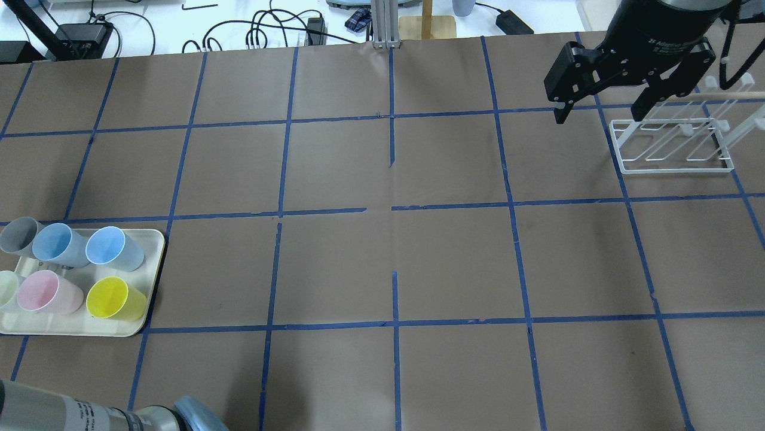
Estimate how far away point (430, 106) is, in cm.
98.7
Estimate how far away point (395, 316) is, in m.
0.79
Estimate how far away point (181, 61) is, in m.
1.09
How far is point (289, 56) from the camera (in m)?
1.08
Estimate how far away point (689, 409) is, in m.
0.70
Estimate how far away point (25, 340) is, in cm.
80.5
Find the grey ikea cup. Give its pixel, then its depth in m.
(17, 236), 0.845 m
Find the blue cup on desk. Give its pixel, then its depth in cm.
(462, 8), 117.6 cm
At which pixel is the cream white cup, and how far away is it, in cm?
(11, 282), 80.5 cm
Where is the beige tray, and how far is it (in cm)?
(82, 322), 81.7 cm
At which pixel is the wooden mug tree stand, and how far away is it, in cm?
(427, 26), 114.1 cm
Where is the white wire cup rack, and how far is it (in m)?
(699, 134), 0.901 m
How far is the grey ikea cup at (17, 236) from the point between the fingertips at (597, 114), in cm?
106.7
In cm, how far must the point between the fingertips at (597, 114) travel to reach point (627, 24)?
14.4
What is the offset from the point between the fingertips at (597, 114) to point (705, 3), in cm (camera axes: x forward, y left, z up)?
-17.7, 0.7, 4.2
